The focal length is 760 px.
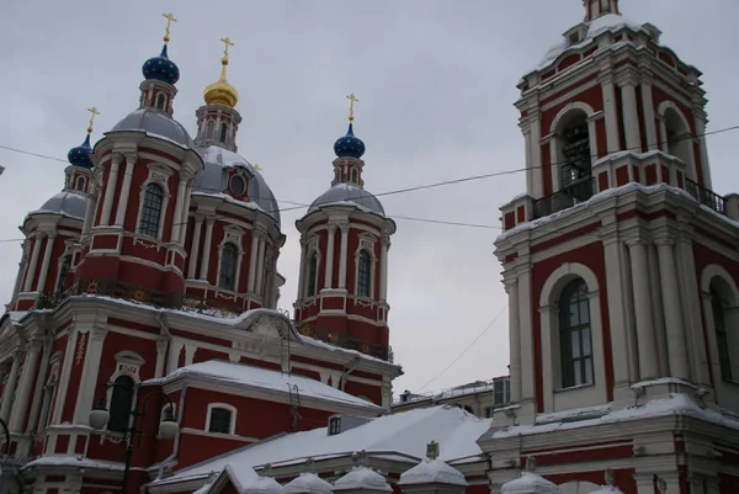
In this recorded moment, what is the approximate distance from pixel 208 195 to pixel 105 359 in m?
9.93

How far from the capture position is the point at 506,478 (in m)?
15.0

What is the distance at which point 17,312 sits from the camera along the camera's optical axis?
1310 inches

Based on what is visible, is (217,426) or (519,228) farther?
(217,426)

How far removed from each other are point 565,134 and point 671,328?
230 inches

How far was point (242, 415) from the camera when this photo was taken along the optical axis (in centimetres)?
2366

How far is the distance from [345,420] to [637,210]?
9795 millimetres

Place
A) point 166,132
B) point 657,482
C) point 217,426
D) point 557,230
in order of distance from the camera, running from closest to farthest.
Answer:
1. point 657,482
2. point 557,230
3. point 217,426
4. point 166,132

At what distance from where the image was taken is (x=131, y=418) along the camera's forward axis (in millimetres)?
25422

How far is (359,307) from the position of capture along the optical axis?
33.1 metres

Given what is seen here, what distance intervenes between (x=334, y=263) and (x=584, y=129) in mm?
17610

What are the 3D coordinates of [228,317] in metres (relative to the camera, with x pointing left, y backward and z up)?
(5.26, -28.48, -2.62)

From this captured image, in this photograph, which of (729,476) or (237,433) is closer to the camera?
(729,476)

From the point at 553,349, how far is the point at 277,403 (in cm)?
1155

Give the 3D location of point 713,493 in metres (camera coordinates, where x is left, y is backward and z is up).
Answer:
(-5.78, -12.82, -4.14)

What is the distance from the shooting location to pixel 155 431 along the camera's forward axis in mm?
24359

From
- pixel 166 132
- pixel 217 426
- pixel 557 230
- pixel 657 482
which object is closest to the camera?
pixel 657 482

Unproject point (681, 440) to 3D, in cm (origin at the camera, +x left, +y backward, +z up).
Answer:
(-516, -1262, -320)

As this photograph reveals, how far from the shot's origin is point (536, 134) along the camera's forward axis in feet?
59.1

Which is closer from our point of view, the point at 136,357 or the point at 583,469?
the point at 583,469

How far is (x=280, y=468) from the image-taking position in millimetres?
18375

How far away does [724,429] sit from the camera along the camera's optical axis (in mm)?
13281

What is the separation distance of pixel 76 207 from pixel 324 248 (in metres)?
12.2
